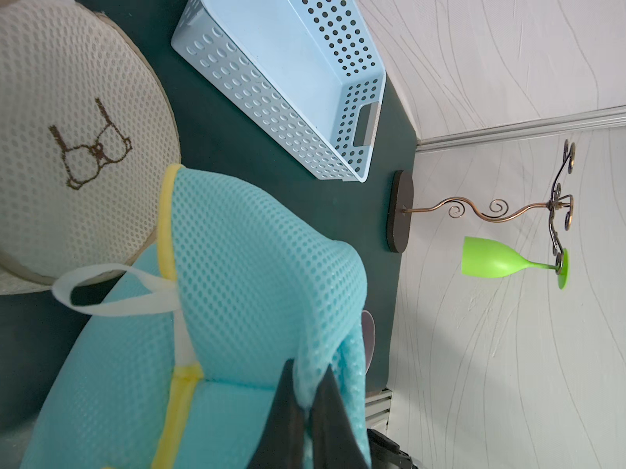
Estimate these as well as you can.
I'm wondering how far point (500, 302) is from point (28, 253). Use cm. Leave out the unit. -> 82.1
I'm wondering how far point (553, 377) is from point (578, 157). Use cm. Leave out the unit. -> 49.1
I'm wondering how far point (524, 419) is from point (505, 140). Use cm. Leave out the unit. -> 65.9
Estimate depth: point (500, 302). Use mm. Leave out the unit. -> 665
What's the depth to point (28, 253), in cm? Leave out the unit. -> 13.3
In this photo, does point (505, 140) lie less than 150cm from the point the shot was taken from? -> Yes
